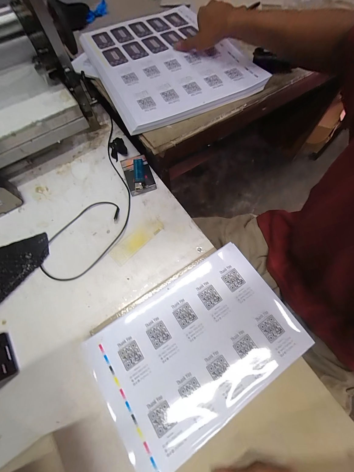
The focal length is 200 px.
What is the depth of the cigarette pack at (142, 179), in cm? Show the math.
Edges: (132, 157), (144, 193)
Actual span ≈ 8.9 cm
Span in pixels = √((144 - 132)² + (193 - 157)²) = 38 px
Distance from the camera = focal length · actual span / span in pixels = 200 · 8.9 / 38 = 46.8 cm
